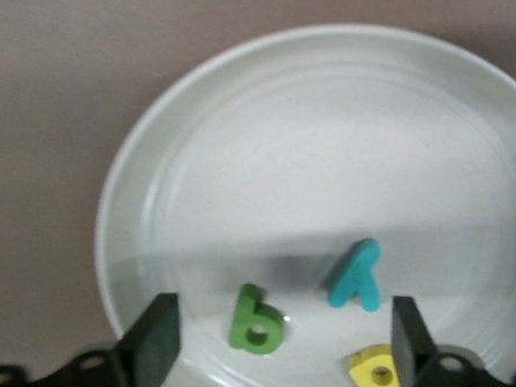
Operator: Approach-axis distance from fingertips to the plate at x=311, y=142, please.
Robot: 24 millimeters
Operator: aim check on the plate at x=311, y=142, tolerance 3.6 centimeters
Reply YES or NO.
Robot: NO
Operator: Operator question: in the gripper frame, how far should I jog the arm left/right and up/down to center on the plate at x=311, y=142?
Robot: right 8 millimeters / up 62 millimeters
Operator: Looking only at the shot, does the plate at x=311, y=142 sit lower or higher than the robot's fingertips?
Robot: higher
